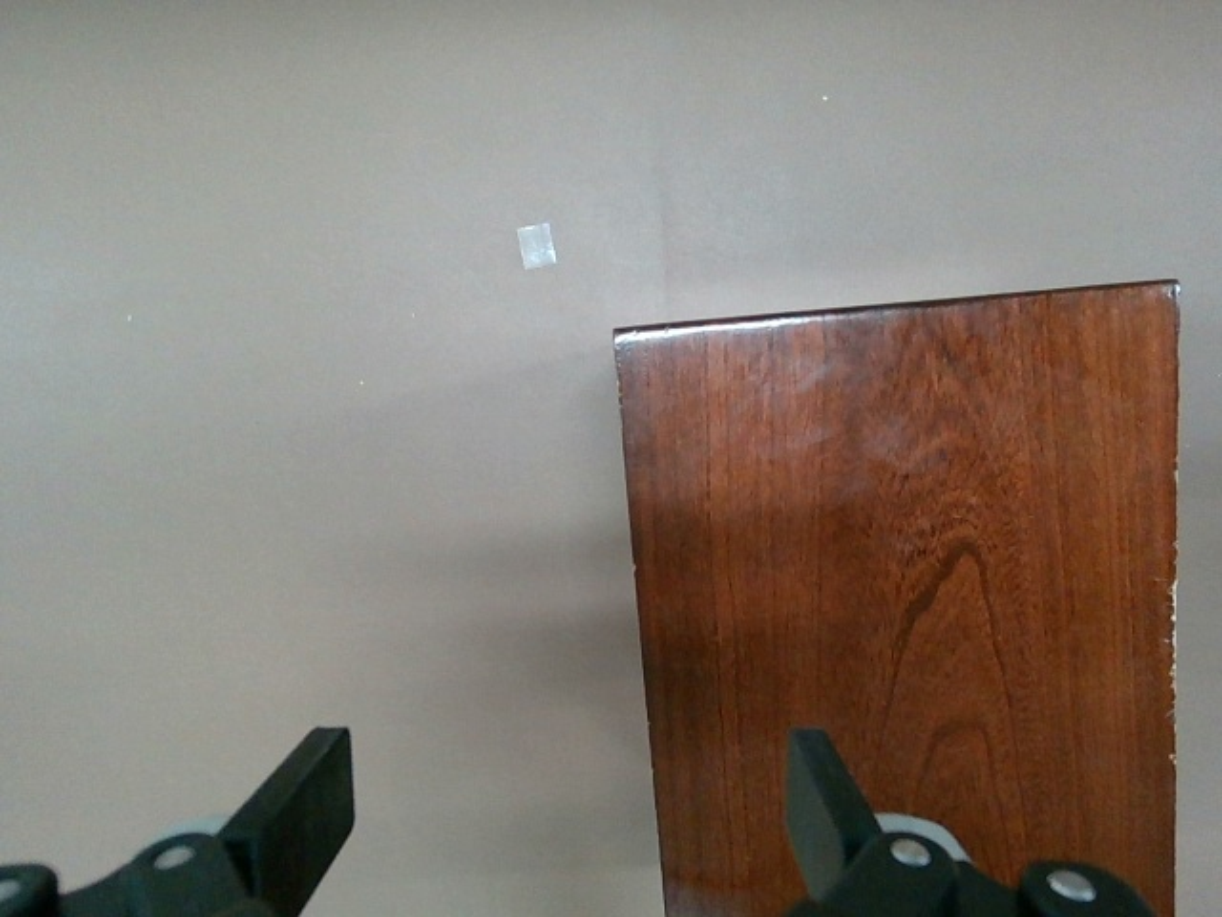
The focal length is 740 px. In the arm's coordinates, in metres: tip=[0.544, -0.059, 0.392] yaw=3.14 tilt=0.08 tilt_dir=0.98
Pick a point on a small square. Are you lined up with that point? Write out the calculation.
Small square: at (537, 247)
Spot straight below the gripper: (627, 467)
Error right in the picture ≈ -0.062 m
Error up in the picture ≈ 0.161 m
Picture right, in the arm's axes = (cos(yaw), sin(yaw)) = (cos(3.14), sin(3.14)) = (-1.000, 0.002)
Picture up, in the arm's axes = (-sin(yaw), cos(yaw)) = (-0.002, -1.000)
Move = error right × picture right + error up × picture up = -0.062 × (-1.000, 0.002) + 0.161 × (-0.002, -1.000) = (0.062, -0.161) m
Goal = tip + move = (0.544, -0.059) + (0.062, -0.161) = (0.606, -0.220) m
Length of the move = √(0.062² + (-0.161)²) = 0.173 m
Lined up (within 0.02 m)? 0.173 ≥ 0.02, so no
